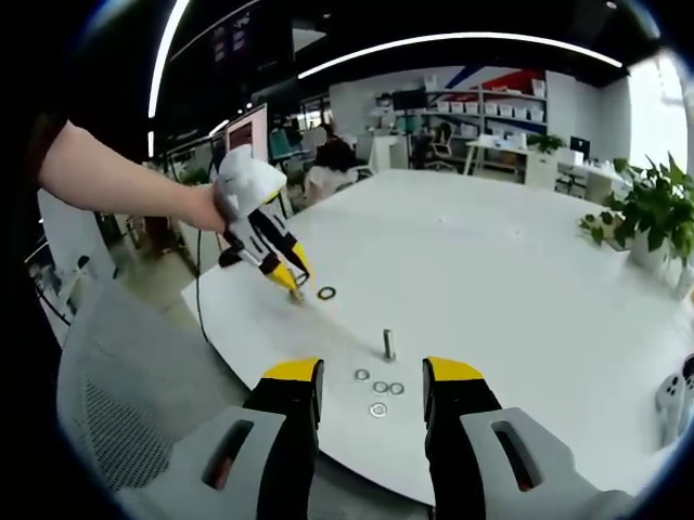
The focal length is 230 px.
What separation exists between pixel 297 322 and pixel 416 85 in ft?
19.544

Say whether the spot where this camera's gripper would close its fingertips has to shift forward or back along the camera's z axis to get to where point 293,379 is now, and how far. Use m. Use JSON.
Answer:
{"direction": "back", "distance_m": 0.046}

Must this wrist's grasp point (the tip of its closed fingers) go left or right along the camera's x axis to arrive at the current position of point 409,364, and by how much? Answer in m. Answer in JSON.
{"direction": "right", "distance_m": 0.050}

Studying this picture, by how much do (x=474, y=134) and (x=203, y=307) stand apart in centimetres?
546.9

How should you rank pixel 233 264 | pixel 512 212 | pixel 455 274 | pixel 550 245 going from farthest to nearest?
1. pixel 512 212
2. pixel 233 264
3. pixel 550 245
4. pixel 455 274

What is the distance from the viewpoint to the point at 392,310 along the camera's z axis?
37.0 cm

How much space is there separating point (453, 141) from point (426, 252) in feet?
16.104

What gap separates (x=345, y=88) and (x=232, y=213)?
650.7 centimetres

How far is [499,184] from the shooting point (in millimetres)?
897

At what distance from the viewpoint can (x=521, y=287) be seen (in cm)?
35.8

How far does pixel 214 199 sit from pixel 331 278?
278mm

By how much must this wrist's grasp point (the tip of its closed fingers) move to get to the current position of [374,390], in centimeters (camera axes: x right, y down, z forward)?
(0.2, 11.1, 12.7)

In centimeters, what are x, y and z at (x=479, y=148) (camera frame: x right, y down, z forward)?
(241.1, -228.0, 393.5)

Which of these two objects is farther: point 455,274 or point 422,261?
point 422,261

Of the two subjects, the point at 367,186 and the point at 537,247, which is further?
the point at 367,186

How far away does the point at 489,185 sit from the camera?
89.0 cm

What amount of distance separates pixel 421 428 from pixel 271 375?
21.4 cm

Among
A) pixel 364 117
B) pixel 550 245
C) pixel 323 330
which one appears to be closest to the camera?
pixel 323 330

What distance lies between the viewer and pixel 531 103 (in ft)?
9.572

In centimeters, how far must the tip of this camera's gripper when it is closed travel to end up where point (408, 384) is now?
17.0

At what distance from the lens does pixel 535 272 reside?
1.264 ft

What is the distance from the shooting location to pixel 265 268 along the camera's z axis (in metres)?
0.294

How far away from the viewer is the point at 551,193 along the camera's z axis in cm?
78.2

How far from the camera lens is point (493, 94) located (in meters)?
3.369

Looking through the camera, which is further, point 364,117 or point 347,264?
point 364,117

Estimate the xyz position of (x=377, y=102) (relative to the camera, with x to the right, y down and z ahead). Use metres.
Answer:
(0.353, -3.893, 4.749)

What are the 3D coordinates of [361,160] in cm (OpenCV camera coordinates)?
(-2.3, -110.7, 243.6)
